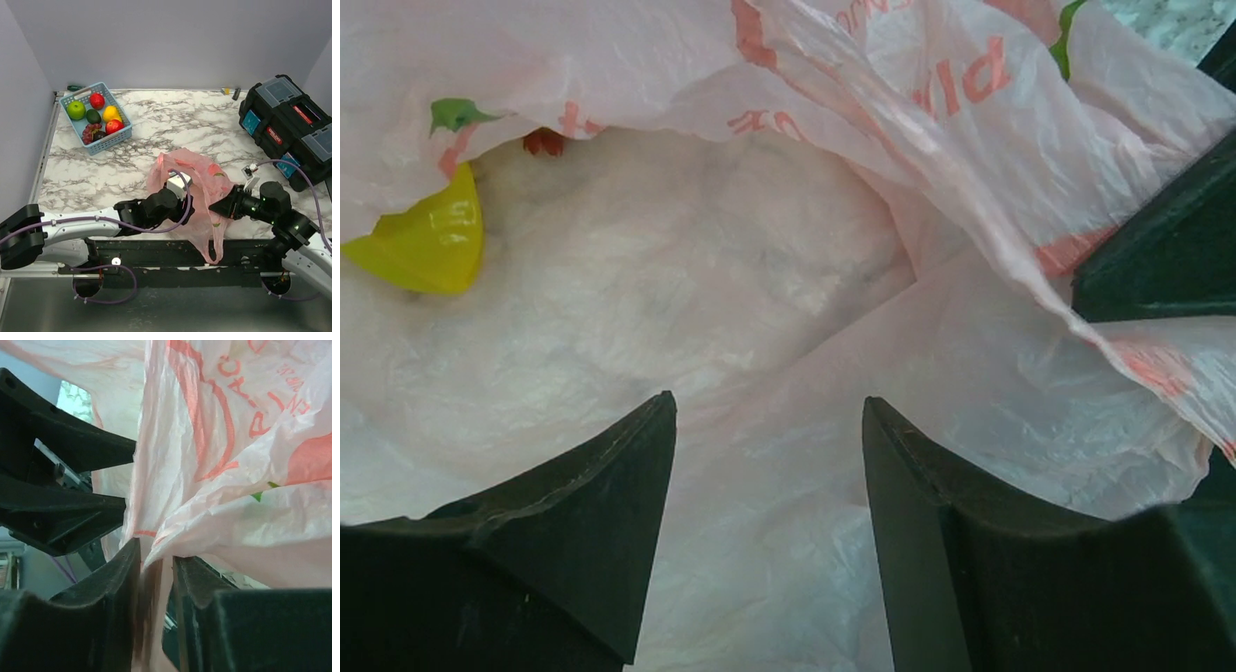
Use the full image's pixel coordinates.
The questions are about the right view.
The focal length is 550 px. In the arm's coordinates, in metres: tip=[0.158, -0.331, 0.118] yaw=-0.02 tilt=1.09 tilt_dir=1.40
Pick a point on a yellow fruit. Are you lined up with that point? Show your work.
Yellow fruit: at (423, 241)
Spot straight below the gripper: (716, 425)
Gap right in the picture ≈ -0.113 m
Gap up in the picture ≈ 0.064 m
Picture right, in the arm's axes = (cos(yaw), sin(yaw)) = (cos(-0.02), sin(-0.02)) = (1.000, -0.020)
Picture up, in the arm's axes = (-sin(yaw), cos(yaw)) = (0.020, 1.000)
Move = gap right × picture right + gap up × picture up = -0.113 × (1.000, -0.020) + 0.064 × (0.020, 1.000) = (-0.112, 0.066) m
New position = tip + move = (0.158, -0.331) + (-0.112, 0.066) = (0.046, -0.265) m
Length of the move = √((-0.112)² + 0.066²) = 0.130 m
Lined up (within 0.02 m)? 0.130 ≥ 0.02, so no
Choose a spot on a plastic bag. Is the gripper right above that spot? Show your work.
Plastic bag: at (761, 264)
Spot straight below the gripper: (716, 425)
Gap right in the picture ≈ 0.019 m
Gap up in the picture ≈ 0.076 m
Picture right, in the arm's axes = (cos(yaw), sin(yaw)) = (cos(-0.02), sin(-0.02)) = (1.000, -0.020)
Picture up, in the arm's axes = (-sin(yaw), cos(yaw)) = (0.020, 1.000)
Move = gap right × picture right + gap up × picture up = 0.019 × (1.000, -0.020) + 0.076 × (0.020, 1.000) = (0.021, 0.076) m
New position = tip + move = (0.158, -0.331) + (0.021, 0.076) = (0.179, -0.255) m
Length of the move = √(0.021² + 0.076²) = 0.079 m
Lined up (within 0.02 m)? 0.079 ≥ 0.02, so no
